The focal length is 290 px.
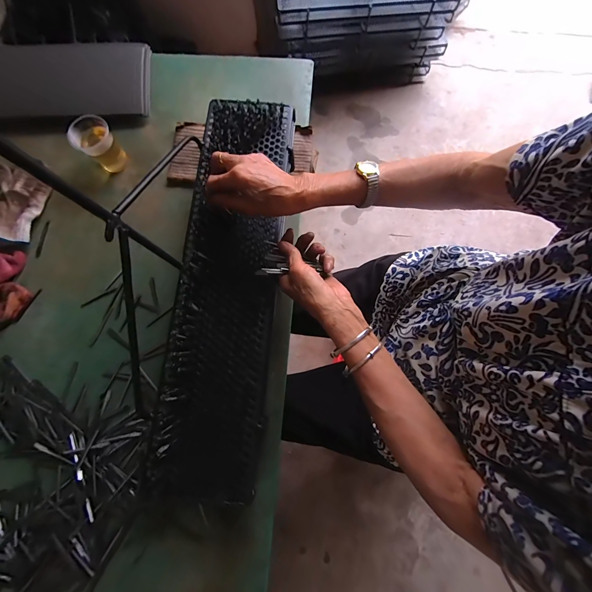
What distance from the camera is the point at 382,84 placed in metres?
1.307

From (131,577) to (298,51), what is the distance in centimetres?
156.1

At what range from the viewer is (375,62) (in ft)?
3.953

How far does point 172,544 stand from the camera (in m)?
0.410

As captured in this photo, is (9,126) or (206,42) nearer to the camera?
(9,126)

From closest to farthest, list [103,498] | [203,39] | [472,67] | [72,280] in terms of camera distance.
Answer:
[103,498] < [72,280] < [203,39] < [472,67]

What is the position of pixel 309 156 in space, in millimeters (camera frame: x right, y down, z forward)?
(25, -264, 538)

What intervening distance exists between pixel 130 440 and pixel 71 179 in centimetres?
49.1

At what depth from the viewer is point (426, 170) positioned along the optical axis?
371mm

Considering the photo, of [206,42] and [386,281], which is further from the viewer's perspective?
[206,42]

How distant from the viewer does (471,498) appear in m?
0.269

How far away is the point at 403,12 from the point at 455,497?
1434 mm

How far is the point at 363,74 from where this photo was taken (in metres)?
1.251

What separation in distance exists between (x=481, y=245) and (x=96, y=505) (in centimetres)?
132.0

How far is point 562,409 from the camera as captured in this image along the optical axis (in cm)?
19.6

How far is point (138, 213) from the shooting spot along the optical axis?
517 mm

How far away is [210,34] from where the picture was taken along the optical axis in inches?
46.59

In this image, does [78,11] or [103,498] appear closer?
[103,498]

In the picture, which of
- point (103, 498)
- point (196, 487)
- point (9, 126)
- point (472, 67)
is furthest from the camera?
point (472, 67)

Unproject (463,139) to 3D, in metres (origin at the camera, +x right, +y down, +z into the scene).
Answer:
(0.732, -0.681, 1.241)

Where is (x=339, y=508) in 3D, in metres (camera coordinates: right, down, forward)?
(0.146, 0.714, 0.959)

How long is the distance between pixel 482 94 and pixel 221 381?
1.717 meters

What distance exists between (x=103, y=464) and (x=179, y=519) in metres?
0.139
